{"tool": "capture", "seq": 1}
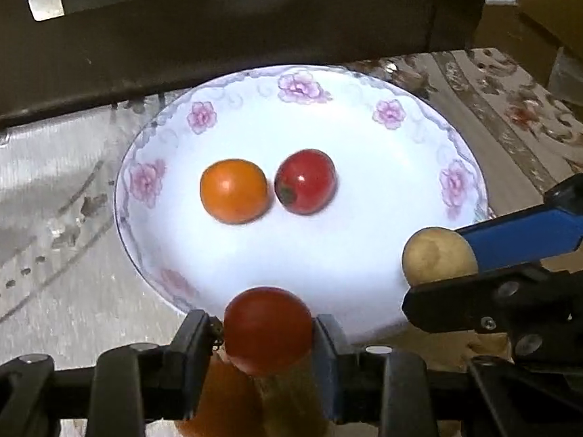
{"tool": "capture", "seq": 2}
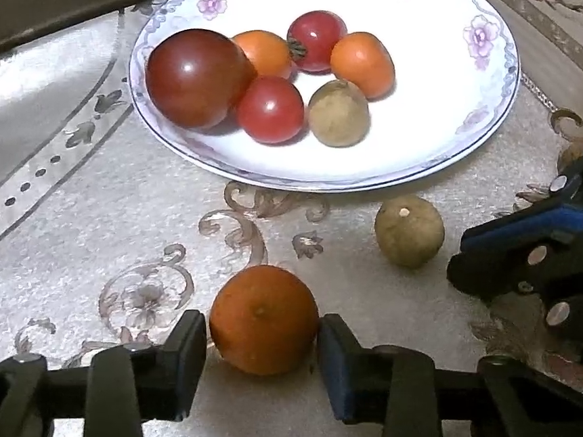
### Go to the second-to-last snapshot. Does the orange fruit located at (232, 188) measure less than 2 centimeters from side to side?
No.

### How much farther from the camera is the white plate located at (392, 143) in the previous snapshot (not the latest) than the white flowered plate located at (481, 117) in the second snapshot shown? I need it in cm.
9.3 centimeters.

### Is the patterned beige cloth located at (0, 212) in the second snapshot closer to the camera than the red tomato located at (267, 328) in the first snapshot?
No.

